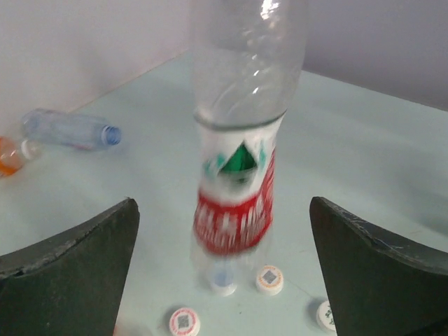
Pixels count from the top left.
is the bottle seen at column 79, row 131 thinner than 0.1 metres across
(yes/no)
Yes.
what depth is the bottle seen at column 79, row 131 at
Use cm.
49 centimetres.
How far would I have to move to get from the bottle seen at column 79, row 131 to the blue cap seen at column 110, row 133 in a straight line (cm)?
5 centimetres.
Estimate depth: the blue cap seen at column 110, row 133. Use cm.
49 centimetres.
